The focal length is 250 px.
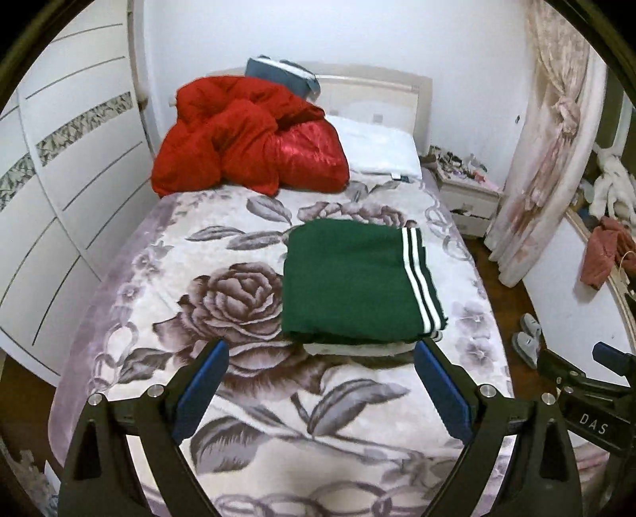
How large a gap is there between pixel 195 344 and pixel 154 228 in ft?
2.063

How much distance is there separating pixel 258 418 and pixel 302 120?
1.141m

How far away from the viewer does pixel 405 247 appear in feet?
1.775

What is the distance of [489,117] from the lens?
44.06 inches

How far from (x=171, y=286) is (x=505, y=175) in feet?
7.260

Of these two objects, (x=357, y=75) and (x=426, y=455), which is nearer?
(x=426, y=455)

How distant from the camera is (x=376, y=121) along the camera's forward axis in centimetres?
126.4

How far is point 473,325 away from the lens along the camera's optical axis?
65.5cm

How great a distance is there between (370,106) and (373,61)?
11.76 inches

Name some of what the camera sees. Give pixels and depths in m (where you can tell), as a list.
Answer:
- red quilt (238,135): 0.884 m
- floral bedspread (166,286): 0.657 m
- dark green garment (349,278): 0.506 m
- white wardrobe (51,179)
- white pillow (377,146): 1.207 m

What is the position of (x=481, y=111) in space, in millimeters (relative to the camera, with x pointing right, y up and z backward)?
(1079, 1052, -1107)

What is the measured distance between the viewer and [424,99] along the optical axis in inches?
44.23

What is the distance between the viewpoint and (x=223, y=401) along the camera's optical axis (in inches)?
17.26

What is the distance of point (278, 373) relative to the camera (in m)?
0.508

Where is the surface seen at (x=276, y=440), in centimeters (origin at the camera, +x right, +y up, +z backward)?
(-8.5, -34.1, -40.5)

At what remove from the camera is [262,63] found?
0.948 m

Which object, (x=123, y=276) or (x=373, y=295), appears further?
(x=123, y=276)

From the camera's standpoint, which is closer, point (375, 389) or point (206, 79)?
point (375, 389)
